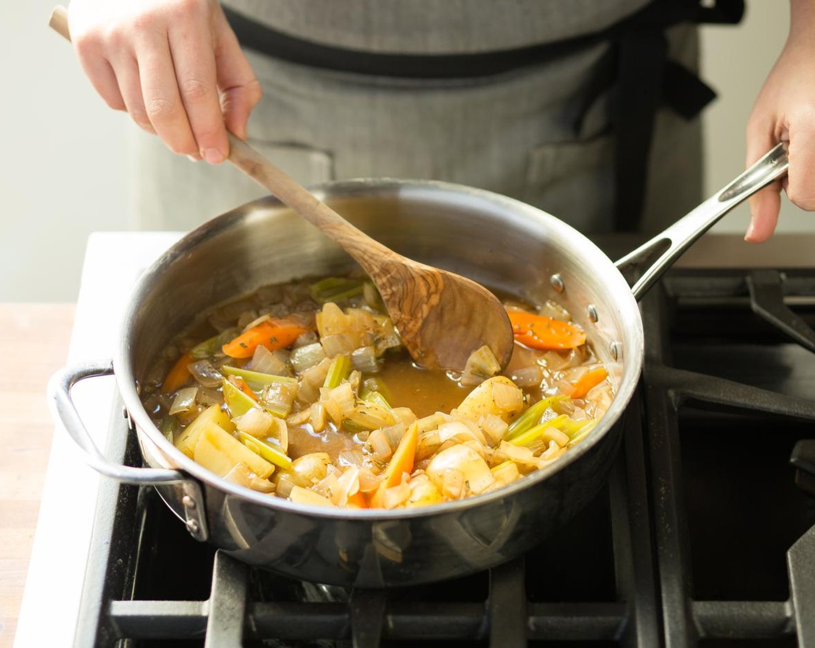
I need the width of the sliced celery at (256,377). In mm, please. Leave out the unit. 11
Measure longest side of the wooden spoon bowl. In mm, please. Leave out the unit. 316
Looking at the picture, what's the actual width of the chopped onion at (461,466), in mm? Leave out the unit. 24
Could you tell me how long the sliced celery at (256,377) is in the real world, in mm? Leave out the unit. 41
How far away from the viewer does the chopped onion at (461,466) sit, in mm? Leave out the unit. 696
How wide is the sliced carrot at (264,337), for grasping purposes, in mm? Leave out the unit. 17
